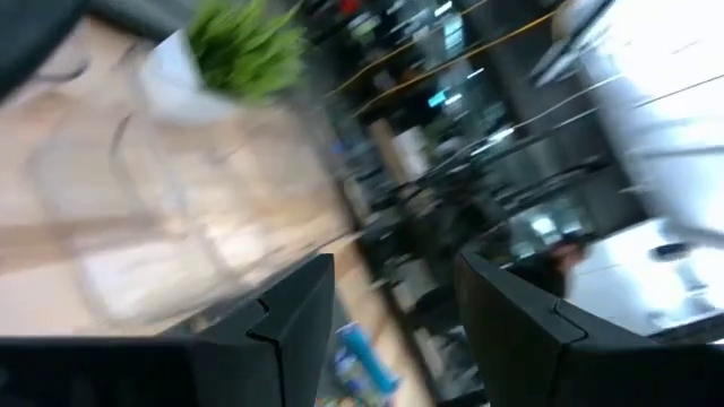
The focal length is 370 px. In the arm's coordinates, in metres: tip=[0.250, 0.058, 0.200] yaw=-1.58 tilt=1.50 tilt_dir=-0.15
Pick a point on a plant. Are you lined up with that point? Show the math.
Plant: pixel (244, 45)
Spot straight below the gripper: below the picture
Gap right in the picture: about -0.093 m
Gap up in the picture: about 0.291 m
Picture right, in the arm's axes = (cos(yaw), sin(yaw)) = (cos(-1.58), sin(-1.58)) = (-0.009, -1.000)
Picture up, in the arm's axes = (-sin(yaw), cos(yaw)) = (1.000, -0.009)
Move = gap right * picture right + gap up * picture up = -0.093 * (-0.009, -1.000) + 0.291 * (1.000, -0.009) = (0.292, 0.090) m
Target = tip + move = (0.250, 0.058) + (0.292, 0.090) = (0.542, 0.148) m
Length of the move = sqrt(0.292^2 + 0.090^2) = 0.306 m
Lined up (within 0.02 m)? 0.306 >= 0.02, so no
